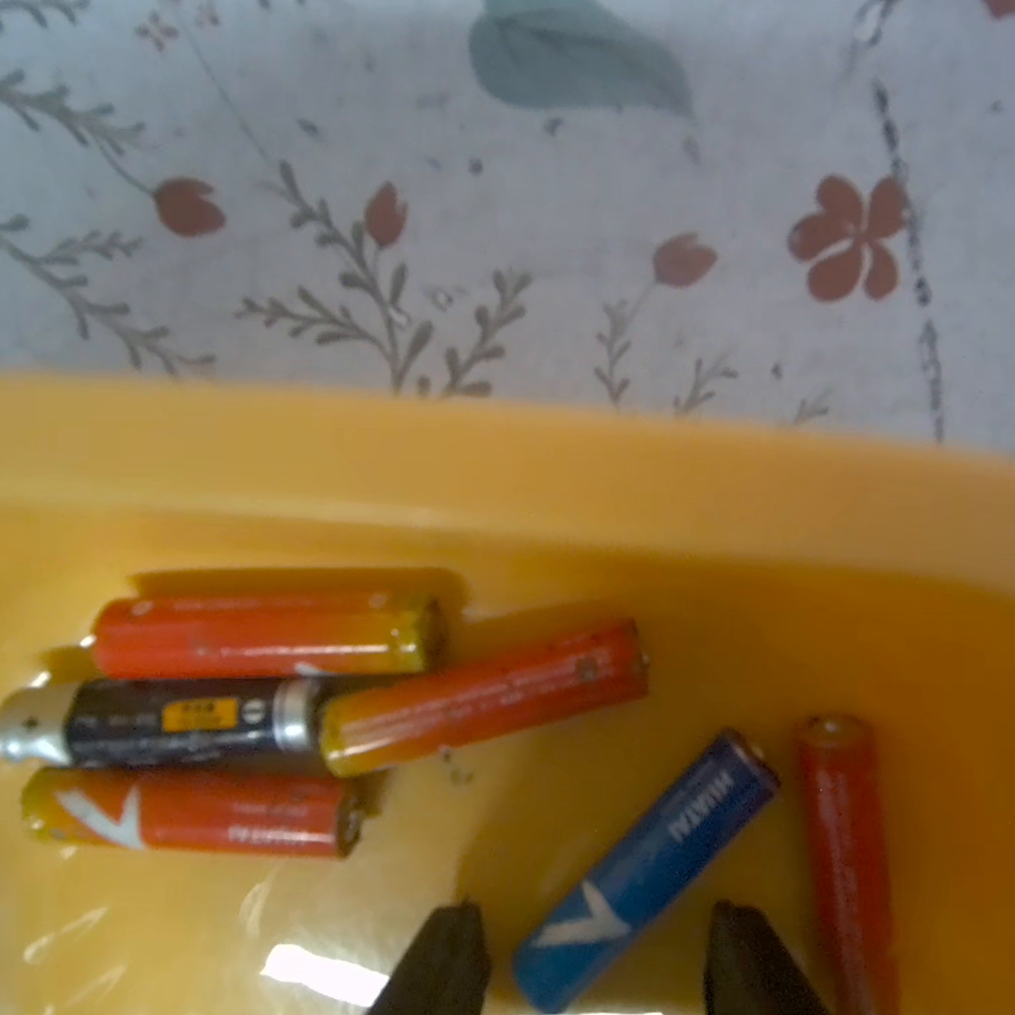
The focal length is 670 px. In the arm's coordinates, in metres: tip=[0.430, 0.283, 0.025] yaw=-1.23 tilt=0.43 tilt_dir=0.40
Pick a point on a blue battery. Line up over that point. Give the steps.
Blue battery: pixel (645, 873)
Where the gripper would land: (597, 950)
Offset right in the image ≈ 0.007 m
Offset up in the image ≈ 0.011 m
Image right, in the arm's axes = (cos(yaw), sin(yaw)) = (cos(-1.23), sin(-1.23)) = (0.334, -0.942)
Image up, in the arm's axes = (-sin(yaw), cos(yaw)) = (0.942, 0.334)
Move = offset right × image right + offset up × image up = 0.007 × (0.334, -0.942) + 0.011 × (0.942, 0.334) = (0.013, -0.003) m
Target = tip + move = (0.430, 0.283) + (0.013, -0.003) = (0.443, 0.280) m
Distance to move = √(0.013² + (-0.003)²) = 0.013 m
Lined up before the move (within 0.02 m)? 0.013 < 0.02, so yes
